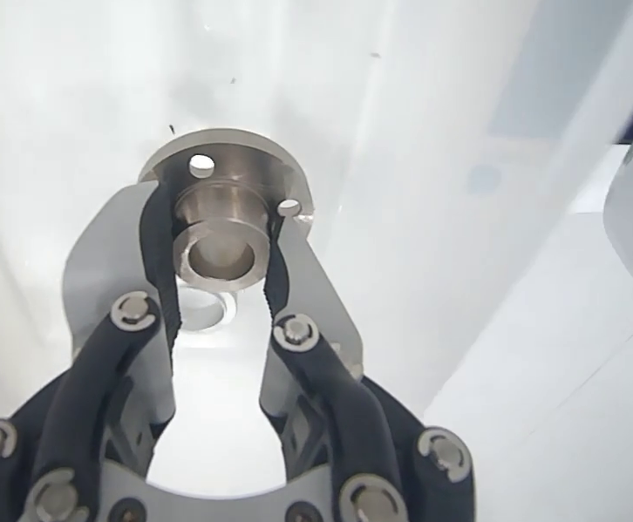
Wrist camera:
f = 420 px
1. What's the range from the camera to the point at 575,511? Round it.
3.32 m
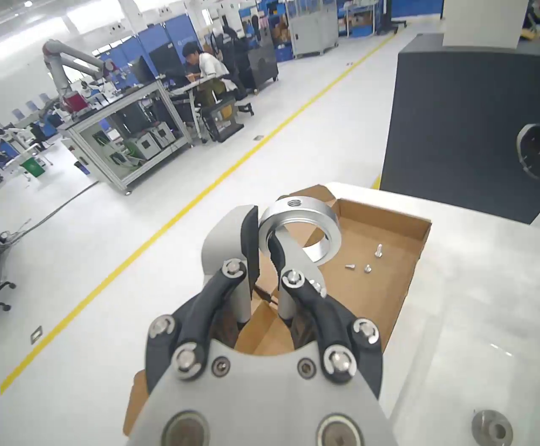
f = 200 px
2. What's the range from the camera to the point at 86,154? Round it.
2.08 m
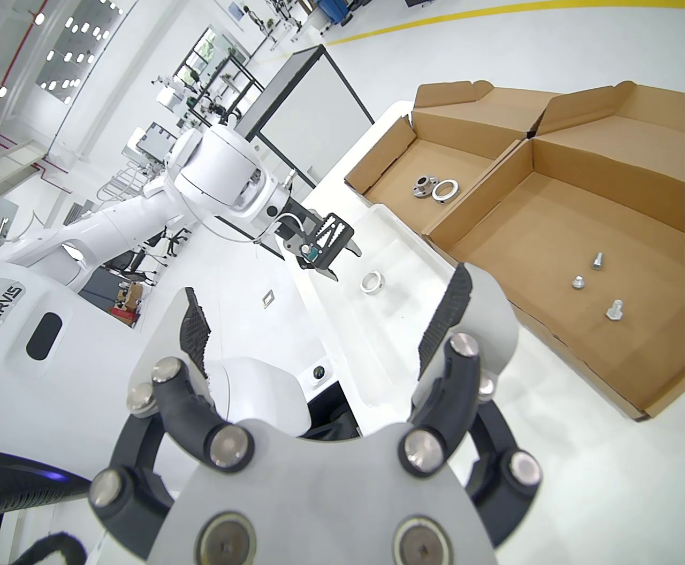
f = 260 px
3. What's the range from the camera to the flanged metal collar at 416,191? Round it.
0.55 m
